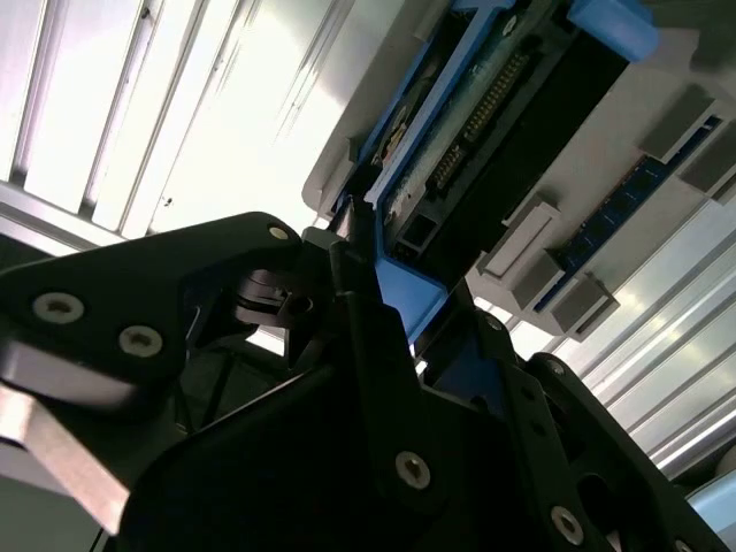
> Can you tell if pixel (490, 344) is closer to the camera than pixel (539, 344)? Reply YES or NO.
YES
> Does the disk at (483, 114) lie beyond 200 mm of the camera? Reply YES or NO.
NO
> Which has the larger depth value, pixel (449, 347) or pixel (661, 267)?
Pixel (661, 267).
